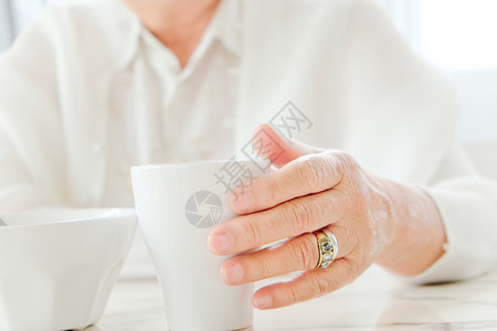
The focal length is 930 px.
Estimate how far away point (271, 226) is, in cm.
48.6
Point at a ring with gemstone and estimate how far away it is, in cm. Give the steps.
Location: (326, 247)
Edge pixels: (325, 230), (326, 267)
Size in the image = sqrt((326 - 325)^2 + (267 - 230)^2) = 37 px
True size ≈ 2.1 cm
Distance from the camera = focal length * true size / size in the image = 930 * 2.1 / 37 = 52.8 cm
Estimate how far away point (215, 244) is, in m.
0.47
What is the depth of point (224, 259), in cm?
48.5
